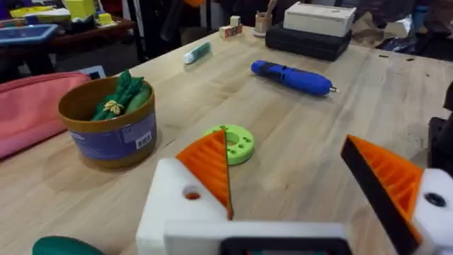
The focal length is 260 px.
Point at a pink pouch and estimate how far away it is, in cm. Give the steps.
Location: (29, 106)
Opposite edges: (38, 76), (47, 137)
Span in the image = √((47 − 38)² + (137 − 76)²) = 62 px
Actual span ≈ 11.0 cm
Distance from the camera = focal length × actual span ÷ span in the image = 260 × 11.0 ÷ 62 = 46.1 cm
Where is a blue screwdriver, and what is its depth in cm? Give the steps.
Location: (290, 76)
Opposite edges: (250, 66), (333, 89)
Span in the image = √((333 − 250)² + (89 − 66)²) = 86 px
Actual span ≈ 21.2 cm
Distance from the camera = focal length × actual span ÷ span in the image = 260 × 21.2 ÷ 86 = 64.1 cm
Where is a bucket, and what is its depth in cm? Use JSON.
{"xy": [110, 121], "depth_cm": 33.8}
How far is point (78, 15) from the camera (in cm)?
141.8
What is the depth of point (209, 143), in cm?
16.7
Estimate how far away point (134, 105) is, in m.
0.37
